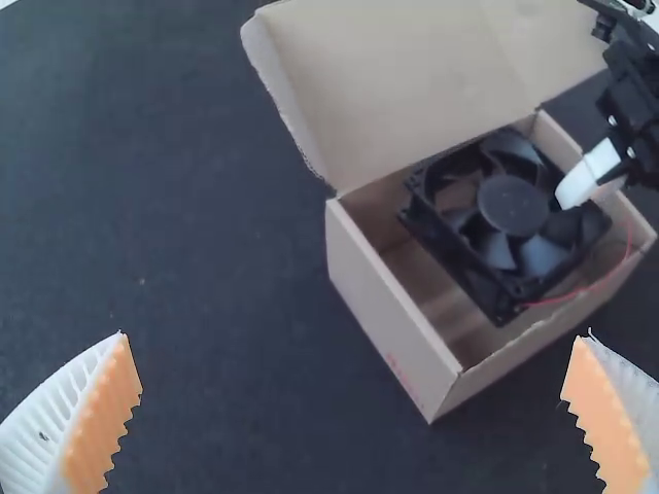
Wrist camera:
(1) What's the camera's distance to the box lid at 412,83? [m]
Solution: 0.33
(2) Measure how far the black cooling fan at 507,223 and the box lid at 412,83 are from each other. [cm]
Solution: 10
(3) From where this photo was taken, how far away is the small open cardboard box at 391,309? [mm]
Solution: 309
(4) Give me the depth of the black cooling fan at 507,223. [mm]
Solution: 309
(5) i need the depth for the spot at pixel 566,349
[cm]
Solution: 38
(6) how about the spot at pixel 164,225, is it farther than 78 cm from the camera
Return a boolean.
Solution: false
